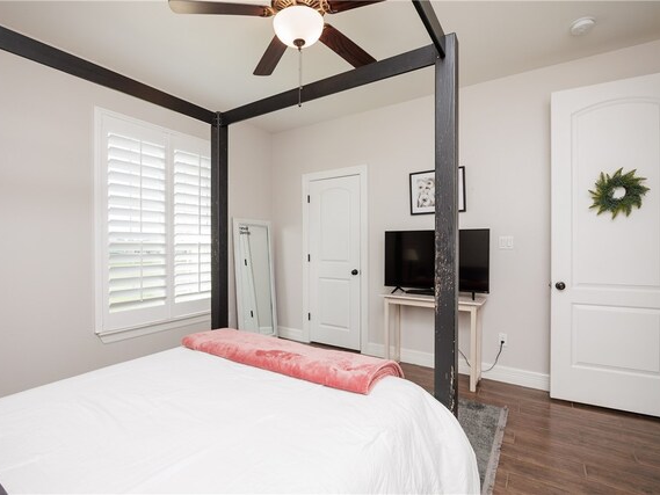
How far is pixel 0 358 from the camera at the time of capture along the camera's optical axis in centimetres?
220

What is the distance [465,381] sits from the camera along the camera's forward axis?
3.09m

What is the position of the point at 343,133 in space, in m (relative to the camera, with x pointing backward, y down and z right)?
(-4.00, -1.34, 0.16)

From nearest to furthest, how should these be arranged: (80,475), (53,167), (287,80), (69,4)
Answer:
(80,475)
(69,4)
(53,167)
(287,80)

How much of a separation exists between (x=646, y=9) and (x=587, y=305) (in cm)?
200

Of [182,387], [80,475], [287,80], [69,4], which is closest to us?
[80,475]

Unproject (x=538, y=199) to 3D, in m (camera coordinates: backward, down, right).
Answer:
(-2.95, -0.41, 1.77)

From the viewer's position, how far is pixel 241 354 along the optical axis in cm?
156

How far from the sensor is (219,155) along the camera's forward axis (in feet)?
6.78

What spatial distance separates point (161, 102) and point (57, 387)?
145 centimetres

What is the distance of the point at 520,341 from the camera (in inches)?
120

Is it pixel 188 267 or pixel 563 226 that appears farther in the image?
pixel 188 267

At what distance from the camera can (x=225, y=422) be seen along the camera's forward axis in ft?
3.34

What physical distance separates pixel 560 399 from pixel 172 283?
3.47 m

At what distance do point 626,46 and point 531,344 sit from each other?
2449 millimetres

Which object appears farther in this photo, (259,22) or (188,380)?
(259,22)

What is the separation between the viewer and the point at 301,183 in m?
4.33

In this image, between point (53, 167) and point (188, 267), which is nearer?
point (53, 167)

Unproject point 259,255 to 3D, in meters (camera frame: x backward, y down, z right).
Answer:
(-4.29, 0.10, -0.91)

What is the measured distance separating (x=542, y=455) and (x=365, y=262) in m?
2.23

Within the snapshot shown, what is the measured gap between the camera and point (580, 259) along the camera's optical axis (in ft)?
8.76

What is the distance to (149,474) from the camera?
0.78 meters

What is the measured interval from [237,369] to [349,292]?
2.56 meters
